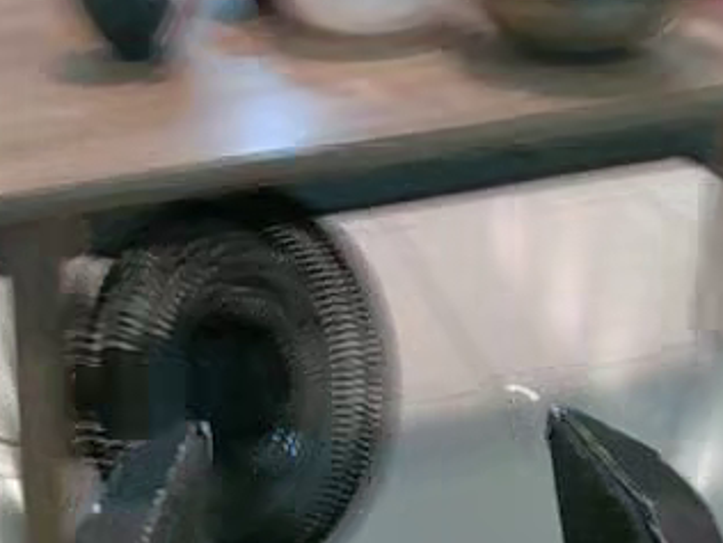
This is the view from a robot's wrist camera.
Operator: Estimate the camera's range to the spot at 371,450.
Robot: Roughly 79.8 cm.
Operator: I'm checking: the spot at 154,468 further than 6 cm from the camera?
Robot: Yes.
Operator: Tell me how far into the scene the spot at 291,150 sits, measured from the camera.
Robot: Roughly 52.6 cm.
